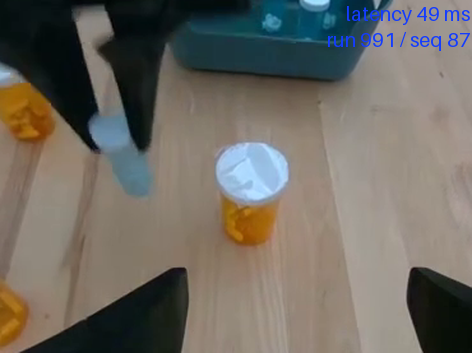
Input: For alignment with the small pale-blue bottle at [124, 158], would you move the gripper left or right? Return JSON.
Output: {"estimate": "left"}
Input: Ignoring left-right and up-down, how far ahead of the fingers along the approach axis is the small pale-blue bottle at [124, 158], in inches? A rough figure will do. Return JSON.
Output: {"estimate_in": 6}
